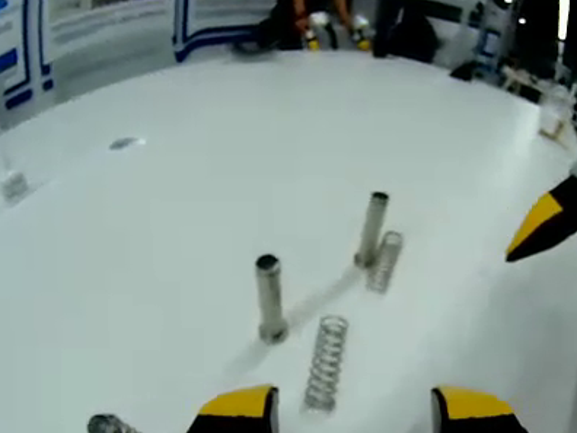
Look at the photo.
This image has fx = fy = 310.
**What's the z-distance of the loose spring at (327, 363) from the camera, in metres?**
0.154 metres.

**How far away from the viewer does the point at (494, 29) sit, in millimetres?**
2188 millimetres.

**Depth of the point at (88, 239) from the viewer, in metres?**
0.234 metres.

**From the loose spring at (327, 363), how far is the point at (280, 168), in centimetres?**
22.0 centimetres.

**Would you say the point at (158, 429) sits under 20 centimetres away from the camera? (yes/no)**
Yes.

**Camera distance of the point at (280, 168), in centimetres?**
32.9 centimetres.

